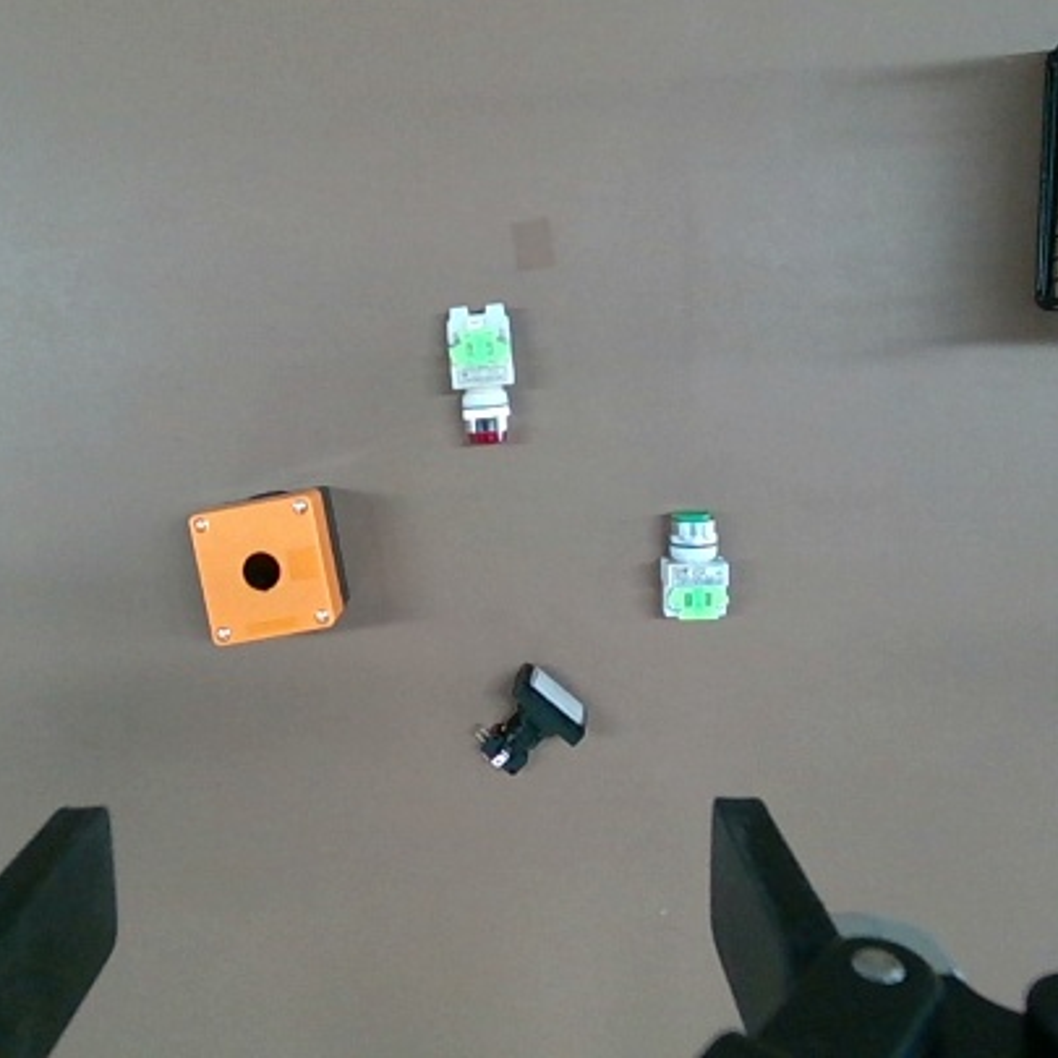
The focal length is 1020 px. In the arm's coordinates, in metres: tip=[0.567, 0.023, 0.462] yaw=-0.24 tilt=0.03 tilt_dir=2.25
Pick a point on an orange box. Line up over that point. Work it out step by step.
Orange box: at (270, 555)
Spot straight below the gripper: (487, 490)
Offset right in the picture ≈ -0.124 m
Offset up in the picture ≈ -0.029 m
Picture right, in the arm's axes = (cos(yaw), sin(yaw)) = (cos(-0.24), sin(-0.24)) = (0.971, -0.238)
Picture up, in the arm's axes = (-sin(yaw), cos(yaw)) = (0.238, 0.971)
Move = offset right × picture right + offset up × picture up = -0.124 × (0.971, -0.238) + (-0.029) × (0.238, 0.971) = (-0.127, 0.001) m
Target = tip + move = (0.567, 0.023) + (-0.127, 0.001) = (0.440, 0.024) m
Length of the move = √((-0.127)² + 0.001²) = 0.127 m
Lined up already (within 0.02 m)? 0.127 ≥ 0.02, so no
